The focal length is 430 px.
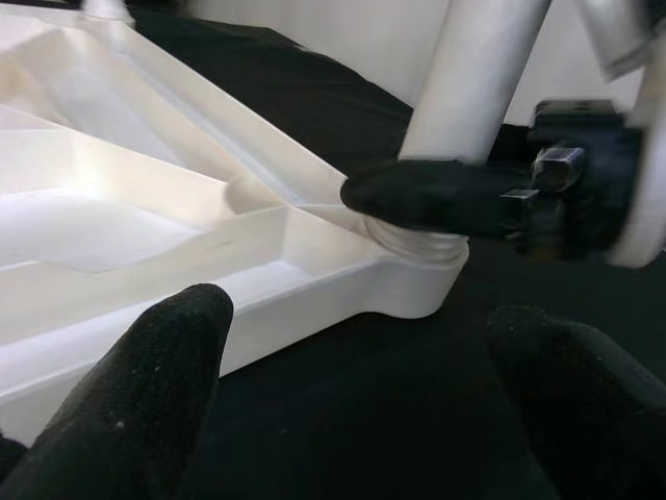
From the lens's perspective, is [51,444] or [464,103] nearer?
[51,444]

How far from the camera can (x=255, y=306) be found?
6.40 inches

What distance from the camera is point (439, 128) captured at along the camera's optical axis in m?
0.203

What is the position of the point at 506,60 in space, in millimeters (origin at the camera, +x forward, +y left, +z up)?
(185, -75, 83)

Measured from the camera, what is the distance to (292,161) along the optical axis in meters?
0.285

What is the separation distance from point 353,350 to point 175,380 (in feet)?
0.501

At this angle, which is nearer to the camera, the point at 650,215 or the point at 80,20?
the point at 650,215

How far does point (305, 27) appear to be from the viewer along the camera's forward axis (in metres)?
0.881

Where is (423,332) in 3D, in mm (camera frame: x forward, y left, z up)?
(238, -50, -46)

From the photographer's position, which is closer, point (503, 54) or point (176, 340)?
point (176, 340)

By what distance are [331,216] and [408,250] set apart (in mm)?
47

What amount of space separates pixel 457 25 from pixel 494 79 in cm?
3.0

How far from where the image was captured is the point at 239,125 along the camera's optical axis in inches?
12.39

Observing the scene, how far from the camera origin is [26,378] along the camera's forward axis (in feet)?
0.393

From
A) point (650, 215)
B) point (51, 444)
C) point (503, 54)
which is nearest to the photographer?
point (51, 444)

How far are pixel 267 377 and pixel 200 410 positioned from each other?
11.8 cm

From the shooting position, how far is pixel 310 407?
0.601 ft

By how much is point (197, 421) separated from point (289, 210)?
15.1 cm

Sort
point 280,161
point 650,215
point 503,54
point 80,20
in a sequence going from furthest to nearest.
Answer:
point 80,20, point 280,161, point 503,54, point 650,215

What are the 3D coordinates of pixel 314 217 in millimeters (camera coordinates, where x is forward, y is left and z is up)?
(223, 10, 17)

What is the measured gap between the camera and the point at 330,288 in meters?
0.193

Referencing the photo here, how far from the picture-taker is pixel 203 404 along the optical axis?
7.7 centimetres

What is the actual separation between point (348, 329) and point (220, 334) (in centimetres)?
14.2
